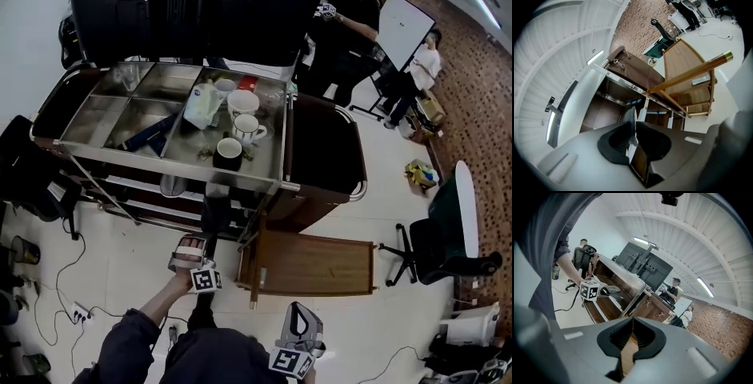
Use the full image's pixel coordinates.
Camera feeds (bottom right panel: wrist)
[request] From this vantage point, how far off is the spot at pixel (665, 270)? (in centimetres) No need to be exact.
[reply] Maybe 98 centimetres.
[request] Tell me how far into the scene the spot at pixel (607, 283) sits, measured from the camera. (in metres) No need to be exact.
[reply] Around 0.79 metres.
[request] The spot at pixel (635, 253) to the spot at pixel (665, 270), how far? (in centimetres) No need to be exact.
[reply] I get 71 centimetres.
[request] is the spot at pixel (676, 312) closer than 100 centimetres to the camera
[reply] No
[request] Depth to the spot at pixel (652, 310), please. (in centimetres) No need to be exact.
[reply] Close to 40 centimetres.
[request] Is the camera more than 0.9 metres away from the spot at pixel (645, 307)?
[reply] No
